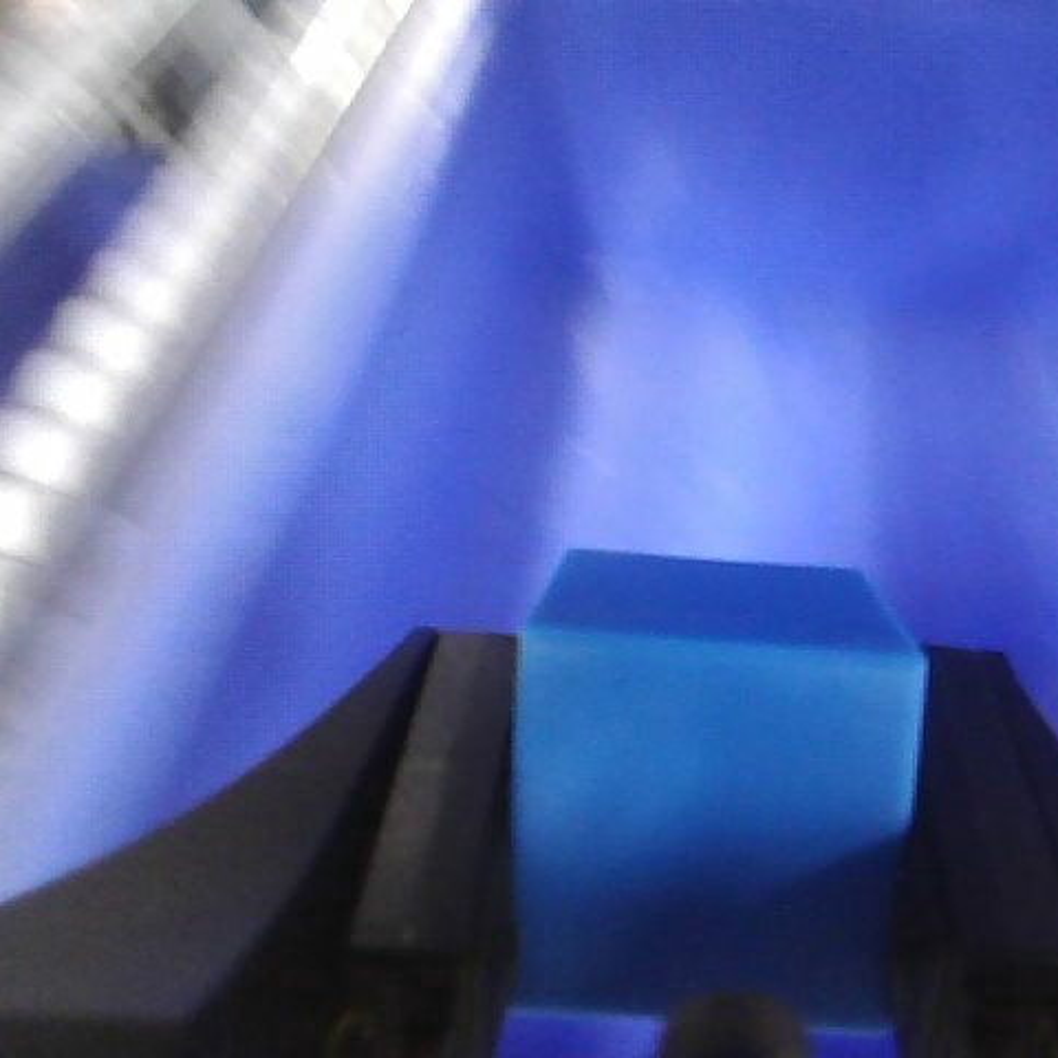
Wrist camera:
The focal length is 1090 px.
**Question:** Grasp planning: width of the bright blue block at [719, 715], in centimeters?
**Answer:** ~3 cm

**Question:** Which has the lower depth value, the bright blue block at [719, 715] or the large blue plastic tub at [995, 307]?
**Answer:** the bright blue block

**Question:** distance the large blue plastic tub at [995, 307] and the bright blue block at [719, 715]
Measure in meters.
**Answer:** ~0.49 m

